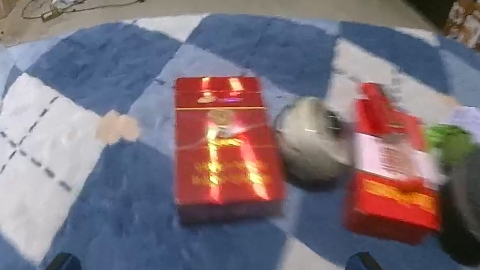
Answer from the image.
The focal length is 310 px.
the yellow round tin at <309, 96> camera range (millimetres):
Not found.
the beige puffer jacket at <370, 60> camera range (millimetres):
Not visible.
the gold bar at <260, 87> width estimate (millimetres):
Can't see any gold bar.
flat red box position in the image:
<225, 149>
